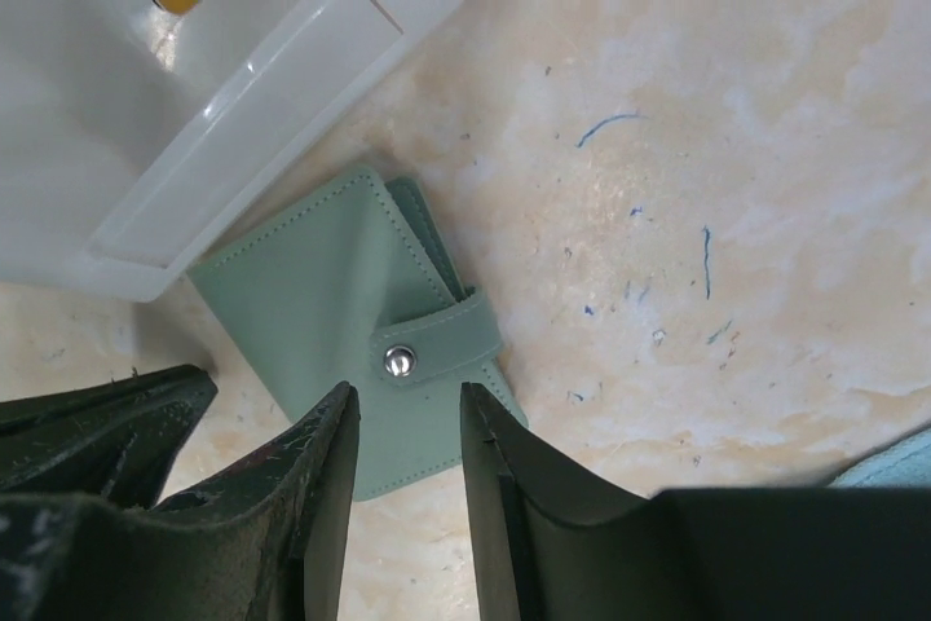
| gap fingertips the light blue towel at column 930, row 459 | 19 cm. |
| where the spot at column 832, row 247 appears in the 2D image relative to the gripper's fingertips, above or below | Above. |
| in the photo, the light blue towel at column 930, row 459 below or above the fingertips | Below. |
